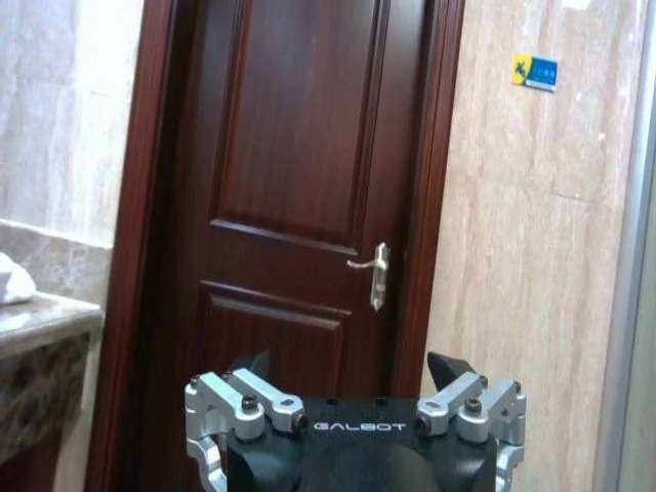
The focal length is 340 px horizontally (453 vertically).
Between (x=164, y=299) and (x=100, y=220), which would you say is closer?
(x=100, y=220)

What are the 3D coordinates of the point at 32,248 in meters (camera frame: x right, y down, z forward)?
(-0.764, 0.000, 0.849)

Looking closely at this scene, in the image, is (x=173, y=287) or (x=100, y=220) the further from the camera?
(x=173, y=287)

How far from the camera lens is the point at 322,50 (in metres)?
1.00

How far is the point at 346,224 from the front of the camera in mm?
994

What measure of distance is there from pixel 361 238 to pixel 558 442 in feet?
2.22

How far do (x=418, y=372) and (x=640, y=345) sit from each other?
0.57 metres

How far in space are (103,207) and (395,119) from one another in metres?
0.83

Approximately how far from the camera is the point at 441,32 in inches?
35.70

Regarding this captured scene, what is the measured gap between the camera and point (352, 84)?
1002 millimetres

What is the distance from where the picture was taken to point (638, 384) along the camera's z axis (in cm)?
84.9

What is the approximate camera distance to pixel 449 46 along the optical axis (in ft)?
2.95

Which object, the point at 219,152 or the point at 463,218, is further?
the point at 219,152

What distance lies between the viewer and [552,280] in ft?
2.99

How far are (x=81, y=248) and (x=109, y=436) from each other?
0.37 meters

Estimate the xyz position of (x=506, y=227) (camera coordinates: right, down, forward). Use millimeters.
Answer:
(475, -44, 910)

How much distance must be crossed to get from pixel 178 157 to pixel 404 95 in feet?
2.24

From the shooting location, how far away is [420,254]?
2.891 feet

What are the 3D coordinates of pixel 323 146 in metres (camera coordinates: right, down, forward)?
(-0.028, -0.230, 0.997)

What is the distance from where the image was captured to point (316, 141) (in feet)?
3.27

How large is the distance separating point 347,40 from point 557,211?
699mm
